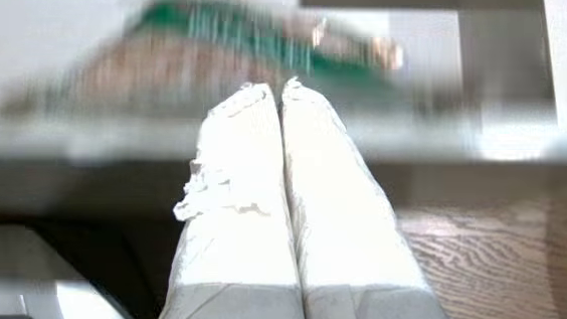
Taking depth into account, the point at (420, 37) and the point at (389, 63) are 3.4 cm apart.
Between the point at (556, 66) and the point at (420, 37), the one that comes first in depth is the point at (556, 66).
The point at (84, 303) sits 61.5 cm from the camera.
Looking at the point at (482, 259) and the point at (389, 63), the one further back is the point at (482, 259).
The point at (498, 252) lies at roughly 89.7 cm from the camera.
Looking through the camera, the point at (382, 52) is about 52.4 cm away.
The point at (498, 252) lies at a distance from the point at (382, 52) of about 47.3 cm.
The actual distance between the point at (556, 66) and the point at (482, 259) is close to 55.8 cm.
